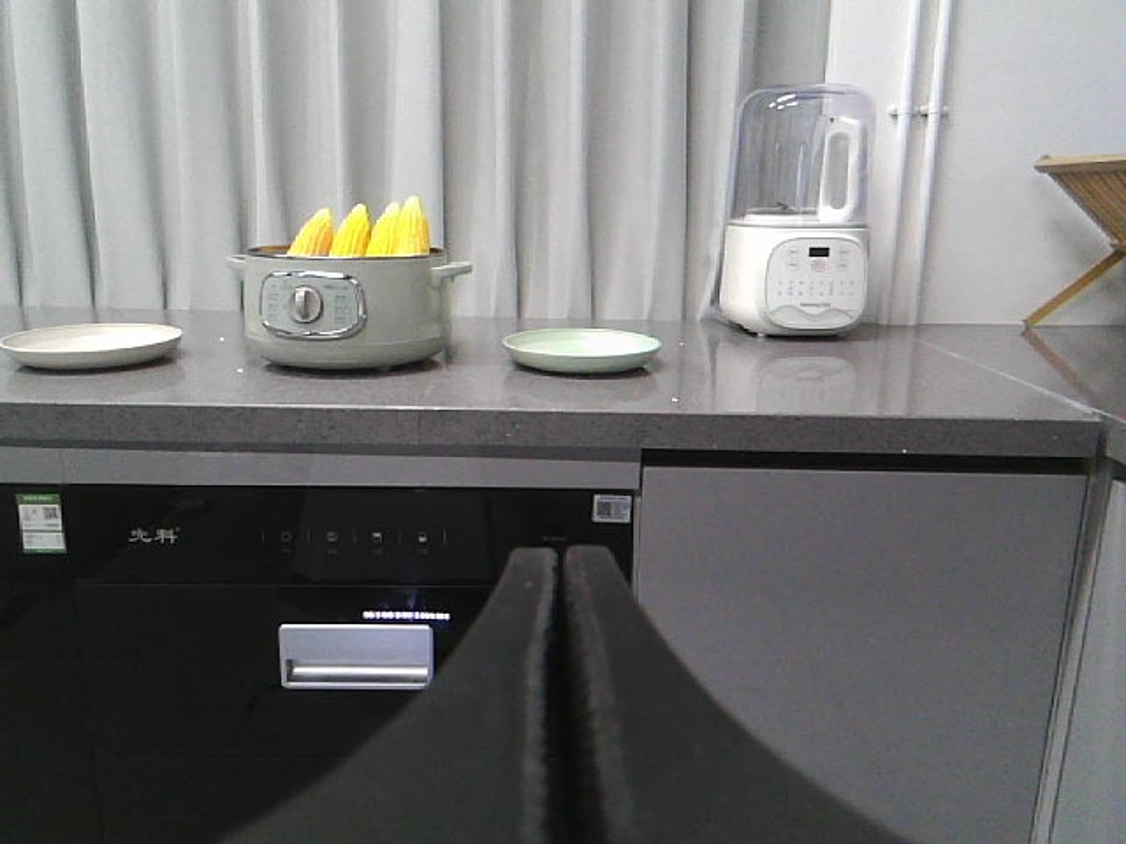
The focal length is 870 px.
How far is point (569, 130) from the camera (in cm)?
142.2
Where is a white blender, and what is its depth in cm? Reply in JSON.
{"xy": [796, 238], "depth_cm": 126.4}
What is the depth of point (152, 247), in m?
1.482
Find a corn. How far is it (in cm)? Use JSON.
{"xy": [314, 238], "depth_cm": 111.4}
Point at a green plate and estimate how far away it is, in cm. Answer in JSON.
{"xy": [595, 359], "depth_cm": 100.8}
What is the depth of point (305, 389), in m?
0.940
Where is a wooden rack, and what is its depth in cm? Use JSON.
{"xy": [1093, 180], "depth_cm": 131.9}
